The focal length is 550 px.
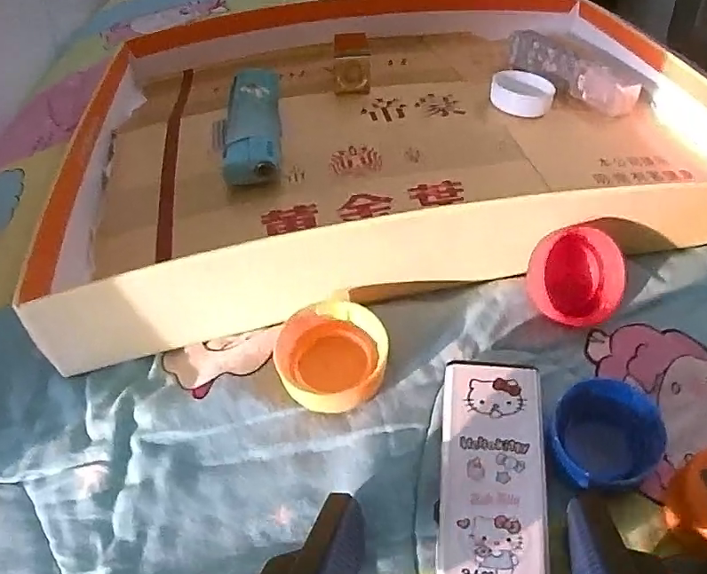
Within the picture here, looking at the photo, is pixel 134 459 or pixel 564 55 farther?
pixel 564 55

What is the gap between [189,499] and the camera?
4.97 inches

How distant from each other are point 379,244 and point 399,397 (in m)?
0.04

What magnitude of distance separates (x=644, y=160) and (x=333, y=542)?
0.21m

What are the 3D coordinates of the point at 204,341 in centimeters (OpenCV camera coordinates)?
(-4.5, 1.5, 16.0)

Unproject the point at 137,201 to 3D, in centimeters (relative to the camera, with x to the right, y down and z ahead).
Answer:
(-8.9, -3.6, 21.0)

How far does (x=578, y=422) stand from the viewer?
12.7 centimetres

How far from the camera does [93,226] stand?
202 mm

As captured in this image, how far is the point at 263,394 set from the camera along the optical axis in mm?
145

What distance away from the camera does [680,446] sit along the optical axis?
0.12 m

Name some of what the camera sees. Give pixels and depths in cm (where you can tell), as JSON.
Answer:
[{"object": "white Hello Kitty box", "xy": [493, 519], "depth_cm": 10.8}, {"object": "orange cap", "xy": [333, 364], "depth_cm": 14.7}, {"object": "shallow cardboard tray", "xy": [386, 271], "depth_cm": 15.6}, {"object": "small gold box", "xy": [353, 71], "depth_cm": 24.8}, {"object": "white cap", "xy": [521, 93], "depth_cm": 24.6}, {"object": "clear pack", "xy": [564, 66]}]

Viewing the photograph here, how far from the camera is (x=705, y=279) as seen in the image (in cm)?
16.4

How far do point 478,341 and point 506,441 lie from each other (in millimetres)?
38

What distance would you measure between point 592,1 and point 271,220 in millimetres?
2351

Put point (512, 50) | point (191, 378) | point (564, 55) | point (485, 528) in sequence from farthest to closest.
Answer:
point (512, 50) > point (564, 55) > point (191, 378) > point (485, 528)

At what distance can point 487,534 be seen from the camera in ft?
0.35

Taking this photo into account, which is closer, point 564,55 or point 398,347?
point 398,347

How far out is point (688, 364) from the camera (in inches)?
5.59
